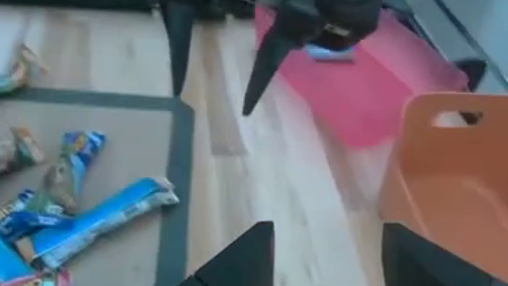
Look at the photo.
In the left-right direction, the orange tray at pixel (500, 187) is displaced from the claw by 232 mm right.
The along-axis distance from the fingertips to the orange tray works out to 353 mm.
